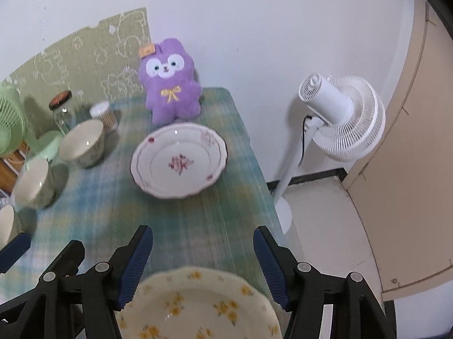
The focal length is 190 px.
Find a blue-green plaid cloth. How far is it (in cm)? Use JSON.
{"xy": [100, 207], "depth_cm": 32.7}
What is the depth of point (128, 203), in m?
0.327
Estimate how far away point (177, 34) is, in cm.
38.6
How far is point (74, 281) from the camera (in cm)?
6.5
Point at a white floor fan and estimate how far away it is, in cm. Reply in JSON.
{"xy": [346, 126], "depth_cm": 41.4}
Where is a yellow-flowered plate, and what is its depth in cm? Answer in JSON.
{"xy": [187, 318], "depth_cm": 19.7}
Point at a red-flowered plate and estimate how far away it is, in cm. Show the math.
Pixel: (182, 158)
Edge pixels: (132, 175), (225, 145)
Apparent size = √((225 - 132)² + (175 - 145)²) = 98 px
Actual size ≈ 17.4 cm
Distance = focal length · actual size / apparent size = 190 · 17.4 / 98 = 33.7 cm
